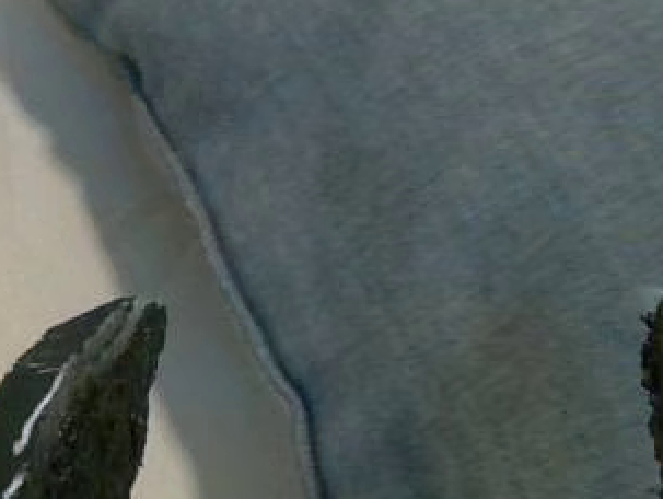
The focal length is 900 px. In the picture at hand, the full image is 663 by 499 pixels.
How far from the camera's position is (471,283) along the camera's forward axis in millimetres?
162

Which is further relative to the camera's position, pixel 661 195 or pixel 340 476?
pixel 340 476

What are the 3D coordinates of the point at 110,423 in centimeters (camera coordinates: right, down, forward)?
(-2.4, 1.9, 9.6)

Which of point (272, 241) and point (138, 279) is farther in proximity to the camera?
point (138, 279)

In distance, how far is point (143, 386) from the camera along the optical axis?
108 mm

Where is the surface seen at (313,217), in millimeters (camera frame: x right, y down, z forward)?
(-4, -7, 184)

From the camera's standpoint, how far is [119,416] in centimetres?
9.9

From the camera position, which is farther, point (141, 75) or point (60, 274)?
point (60, 274)

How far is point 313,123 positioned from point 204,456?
0.098 m

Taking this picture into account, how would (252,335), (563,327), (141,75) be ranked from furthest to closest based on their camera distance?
1. (141,75)
2. (252,335)
3. (563,327)

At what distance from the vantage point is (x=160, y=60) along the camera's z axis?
21.5 centimetres

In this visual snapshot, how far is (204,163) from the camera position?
20.9cm

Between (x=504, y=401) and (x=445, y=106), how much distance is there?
2.24 inches

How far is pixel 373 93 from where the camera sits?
18.0 cm

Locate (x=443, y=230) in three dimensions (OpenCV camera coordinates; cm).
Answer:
(2.1, -0.3, 16.7)

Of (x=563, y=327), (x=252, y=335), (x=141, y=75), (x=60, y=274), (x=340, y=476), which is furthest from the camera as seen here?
(x=60, y=274)

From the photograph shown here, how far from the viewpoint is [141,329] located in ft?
0.351

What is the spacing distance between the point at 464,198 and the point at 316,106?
4.0 cm

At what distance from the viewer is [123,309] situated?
0.354 feet

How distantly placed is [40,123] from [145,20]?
0.088 meters

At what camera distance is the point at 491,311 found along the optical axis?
0.159 metres

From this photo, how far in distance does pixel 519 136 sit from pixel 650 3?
3.8cm
